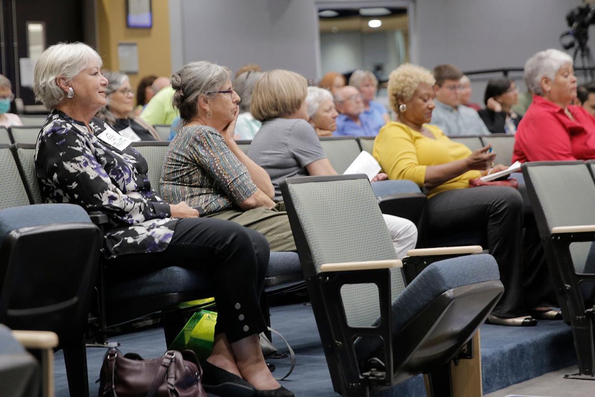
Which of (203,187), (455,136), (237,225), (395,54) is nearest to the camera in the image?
(237,225)

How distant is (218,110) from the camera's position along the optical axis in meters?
5.30

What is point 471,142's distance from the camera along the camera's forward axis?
839 cm

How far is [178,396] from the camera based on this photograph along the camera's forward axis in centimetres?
390

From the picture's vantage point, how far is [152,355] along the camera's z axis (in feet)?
17.9

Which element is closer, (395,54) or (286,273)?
(286,273)

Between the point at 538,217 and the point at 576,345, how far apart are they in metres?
0.49

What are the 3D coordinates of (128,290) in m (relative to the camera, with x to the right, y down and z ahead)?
(-0.47, 0.26, 4.26)

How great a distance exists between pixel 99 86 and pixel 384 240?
38.2 inches

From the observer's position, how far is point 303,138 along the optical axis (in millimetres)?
5882

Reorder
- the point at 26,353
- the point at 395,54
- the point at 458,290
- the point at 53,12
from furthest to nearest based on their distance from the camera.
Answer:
the point at 395,54 > the point at 53,12 > the point at 458,290 > the point at 26,353

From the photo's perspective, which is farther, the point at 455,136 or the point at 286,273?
the point at 455,136

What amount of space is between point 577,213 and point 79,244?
288cm

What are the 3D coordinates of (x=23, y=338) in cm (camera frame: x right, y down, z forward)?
(-38, 19, 210)

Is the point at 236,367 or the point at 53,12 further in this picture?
the point at 53,12

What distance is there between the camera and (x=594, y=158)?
7526 millimetres

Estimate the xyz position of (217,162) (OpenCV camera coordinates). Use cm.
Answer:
(-26, -12, 497)

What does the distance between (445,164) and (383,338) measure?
287 cm

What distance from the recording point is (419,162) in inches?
273

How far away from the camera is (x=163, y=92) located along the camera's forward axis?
10.1 m

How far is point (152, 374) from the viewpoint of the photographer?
12.9ft

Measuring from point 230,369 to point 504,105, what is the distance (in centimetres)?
779

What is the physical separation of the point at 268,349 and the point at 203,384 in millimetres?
1005
